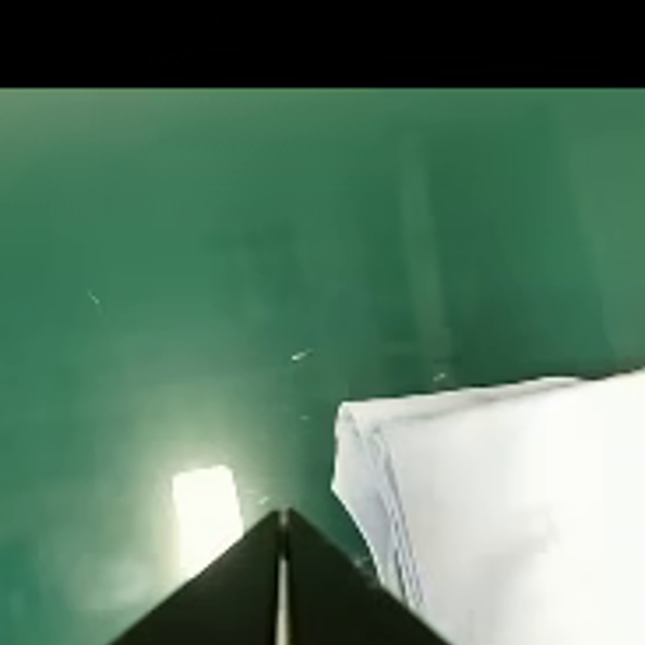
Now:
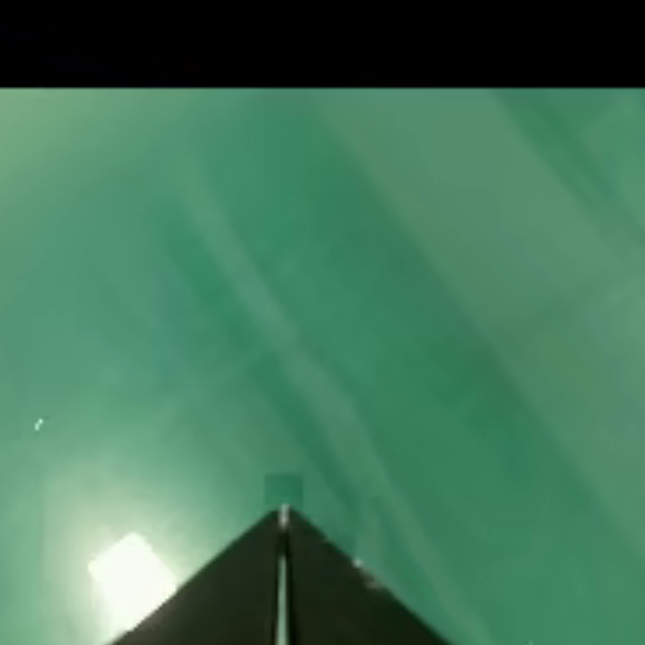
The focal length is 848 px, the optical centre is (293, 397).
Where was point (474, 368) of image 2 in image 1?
out of view
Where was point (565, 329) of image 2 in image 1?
out of view
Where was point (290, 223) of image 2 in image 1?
out of view
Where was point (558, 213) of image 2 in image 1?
out of view
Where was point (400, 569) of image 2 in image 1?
out of view
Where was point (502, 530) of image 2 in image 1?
out of view
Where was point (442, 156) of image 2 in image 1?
out of view
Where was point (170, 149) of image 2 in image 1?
out of view
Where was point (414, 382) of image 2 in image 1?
out of view
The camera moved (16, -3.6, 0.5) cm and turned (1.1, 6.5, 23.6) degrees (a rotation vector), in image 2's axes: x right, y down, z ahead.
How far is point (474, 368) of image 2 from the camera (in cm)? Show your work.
In image 1: out of view, so can't triangulate
Depth ≈ 43.4 cm
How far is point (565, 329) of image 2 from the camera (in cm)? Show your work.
In image 1: out of view, so can't triangulate
Depth ≈ 43.4 cm
